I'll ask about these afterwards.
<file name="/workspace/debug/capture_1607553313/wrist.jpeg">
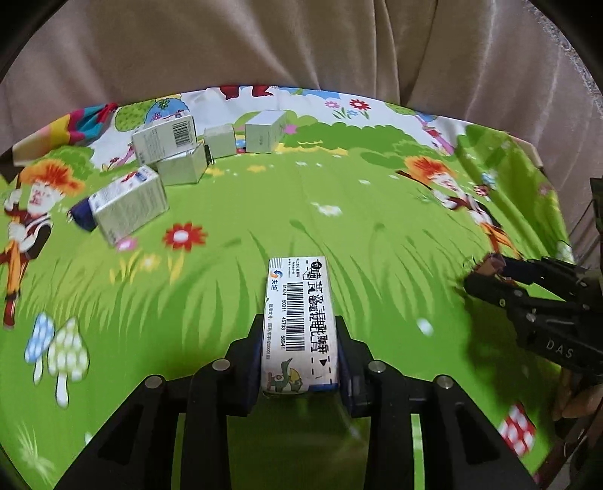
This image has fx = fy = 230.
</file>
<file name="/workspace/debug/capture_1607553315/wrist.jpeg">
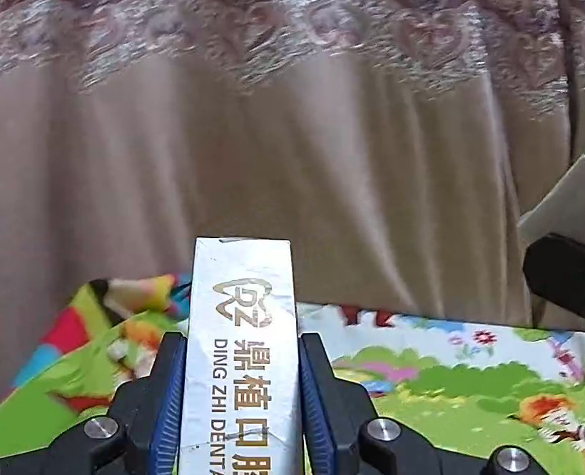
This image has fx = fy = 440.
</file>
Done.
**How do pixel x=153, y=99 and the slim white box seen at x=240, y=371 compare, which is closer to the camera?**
The slim white box seen at x=240, y=371 is nearer.

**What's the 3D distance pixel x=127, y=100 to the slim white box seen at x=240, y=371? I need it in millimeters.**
It comes to 671 millimetres.

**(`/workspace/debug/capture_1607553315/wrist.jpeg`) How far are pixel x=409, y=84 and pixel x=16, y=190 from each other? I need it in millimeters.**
Around 697 millimetres, point to point.

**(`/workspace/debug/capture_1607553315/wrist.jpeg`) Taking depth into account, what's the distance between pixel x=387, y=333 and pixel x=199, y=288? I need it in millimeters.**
Estimated: 693 millimetres.

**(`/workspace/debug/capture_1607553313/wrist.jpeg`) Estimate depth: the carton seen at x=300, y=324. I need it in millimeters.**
It's 103 millimetres away.

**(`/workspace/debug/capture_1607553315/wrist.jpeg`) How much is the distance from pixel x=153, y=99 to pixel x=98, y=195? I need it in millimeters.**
My estimate is 190 millimetres.

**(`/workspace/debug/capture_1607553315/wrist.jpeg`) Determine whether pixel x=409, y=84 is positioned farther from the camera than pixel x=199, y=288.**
yes

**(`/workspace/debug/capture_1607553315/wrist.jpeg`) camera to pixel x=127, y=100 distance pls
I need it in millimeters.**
Pixel x=127, y=100 sits about 671 millimetres away.

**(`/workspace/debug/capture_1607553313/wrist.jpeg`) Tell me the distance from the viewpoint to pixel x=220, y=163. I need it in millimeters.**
The camera is 256 millimetres from pixel x=220, y=163.

